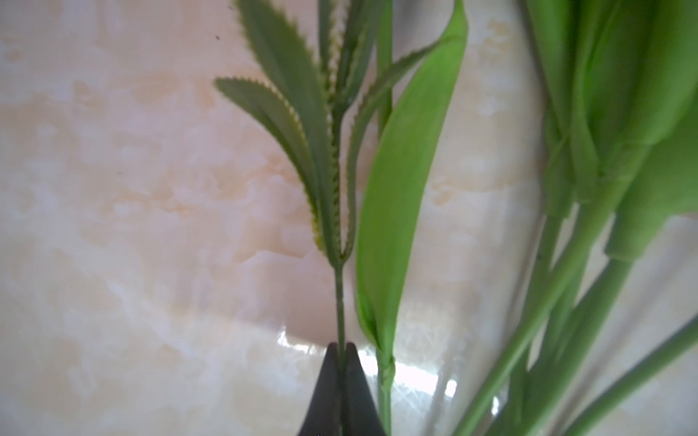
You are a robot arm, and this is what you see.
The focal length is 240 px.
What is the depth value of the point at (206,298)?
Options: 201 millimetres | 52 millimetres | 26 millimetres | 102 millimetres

102 millimetres

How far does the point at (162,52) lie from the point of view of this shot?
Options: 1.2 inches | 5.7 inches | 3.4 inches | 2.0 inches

3.4 inches

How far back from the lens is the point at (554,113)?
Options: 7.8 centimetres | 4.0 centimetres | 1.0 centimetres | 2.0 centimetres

7.8 centimetres

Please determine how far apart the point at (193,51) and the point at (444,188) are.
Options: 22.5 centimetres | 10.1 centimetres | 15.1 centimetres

10.1 centimetres

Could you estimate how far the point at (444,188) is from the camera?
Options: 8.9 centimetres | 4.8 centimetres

8.9 centimetres

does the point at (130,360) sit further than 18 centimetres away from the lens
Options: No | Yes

No

